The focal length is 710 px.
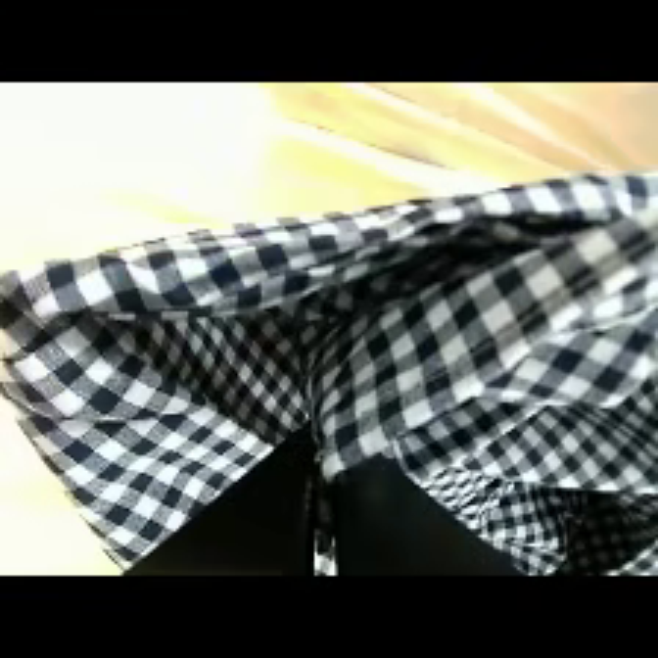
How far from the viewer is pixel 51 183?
0.747 ft

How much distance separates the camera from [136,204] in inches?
9.68

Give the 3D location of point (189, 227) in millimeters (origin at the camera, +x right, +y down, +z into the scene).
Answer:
(-43, -42, 260)

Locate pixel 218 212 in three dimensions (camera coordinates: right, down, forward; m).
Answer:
(-0.033, -0.048, 0.267)

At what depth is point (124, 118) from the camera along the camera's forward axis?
9.54 inches

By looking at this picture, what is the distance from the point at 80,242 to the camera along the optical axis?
0.234 meters

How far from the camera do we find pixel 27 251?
224 mm

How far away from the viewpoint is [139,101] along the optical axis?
246 mm

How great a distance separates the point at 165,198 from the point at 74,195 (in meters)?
0.033

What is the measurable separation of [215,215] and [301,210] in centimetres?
4.1

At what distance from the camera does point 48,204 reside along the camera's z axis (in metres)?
0.227

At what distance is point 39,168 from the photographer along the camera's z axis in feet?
0.740

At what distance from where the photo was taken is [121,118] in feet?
0.793

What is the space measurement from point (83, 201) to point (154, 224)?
0.026m

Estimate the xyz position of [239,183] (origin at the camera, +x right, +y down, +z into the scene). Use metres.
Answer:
(-0.026, -0.061, 0.272)
